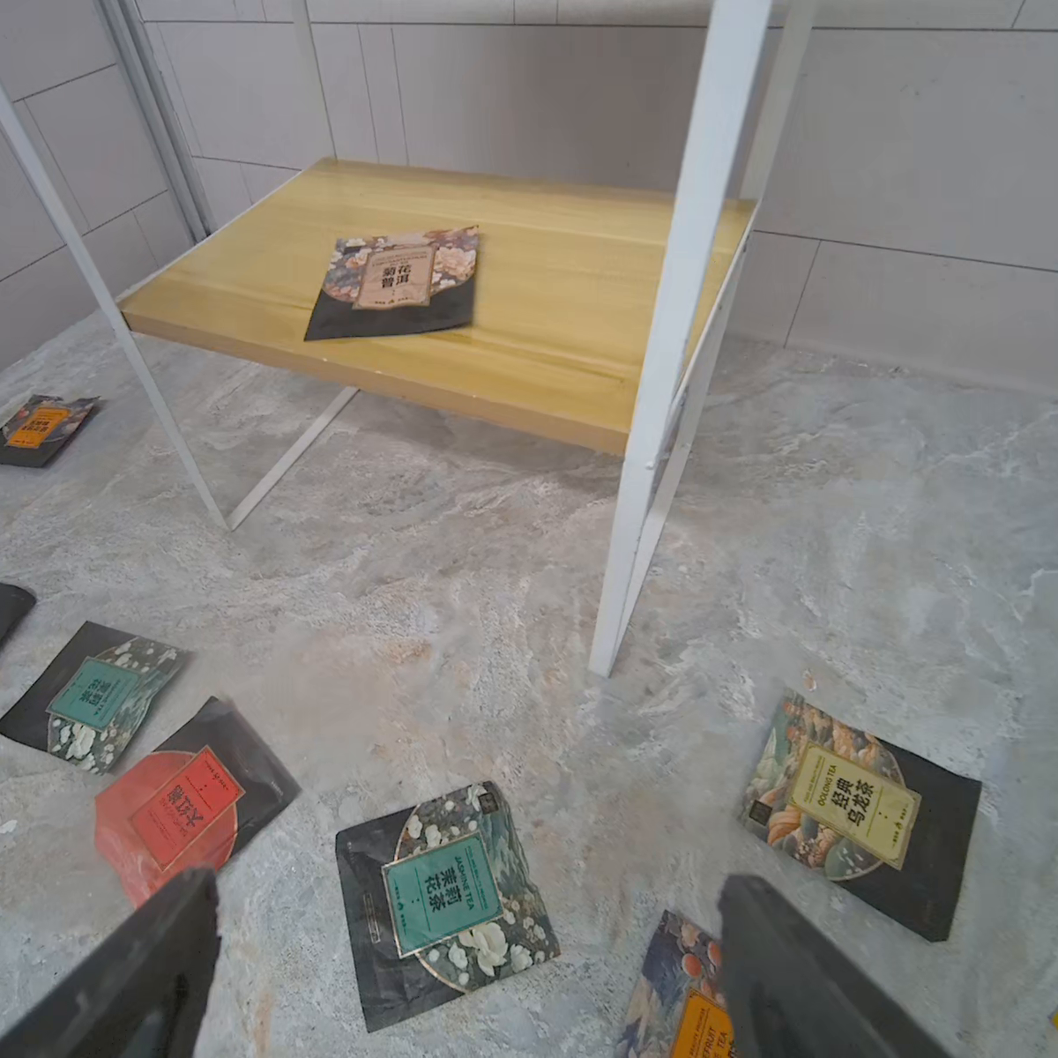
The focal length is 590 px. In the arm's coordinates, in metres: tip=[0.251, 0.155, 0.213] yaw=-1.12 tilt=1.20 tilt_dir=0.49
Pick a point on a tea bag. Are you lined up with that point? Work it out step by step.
Tea bag: pixel (396, 279)
Going straight down, the gripper lands at: (517, 1046)
Error right in the image ≈ -0.042 m
Error up in the image ≈ 0.280 m
Image right, in the arm's axes = (cos(yaw), sin(yaw)) = (cos(-1.12), sin(-1.12)) = (0.436, -0.900)
Image up, in the arm's axes = (-sin(yaw), cos(yaw)) = (0.900, 0.436)
Move = error right · image right + error up · image up = -0.042 · (0.436, -0.900) + 0.280 · (0.900, 0.436) = (0.234, 0.160) m
New position = tip + move = (0.251, 0.155) + (0.234, 0.160) = (0.485, 0.315) m
Length of the move = √(0.234² + 0.160²) = 0.283 m
Lined up (within 0.02 m)? 0.283 ≥ 0.02, so no
